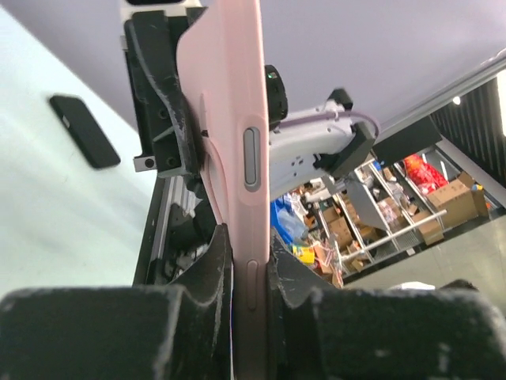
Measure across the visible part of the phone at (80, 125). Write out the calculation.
True size ≈ 15.3 cm
Endpoints: (61, 95), (108, 167)
Size in the image = √((108 − 61)² + (167 − 95)²) = 86 px
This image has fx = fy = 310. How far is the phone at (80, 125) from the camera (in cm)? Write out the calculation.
Depth = focal length × true size ÷ size in the image = 310 × 15.3 ÷ 86 = 55.2 cm
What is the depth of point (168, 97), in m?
0.17
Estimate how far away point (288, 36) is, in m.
0.72
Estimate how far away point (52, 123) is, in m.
0.52
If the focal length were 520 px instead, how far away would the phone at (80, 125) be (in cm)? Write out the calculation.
Depth = focal length × true size ÷ size in the image = 520 × 15.3 ÷ 86 = 92.5 cm
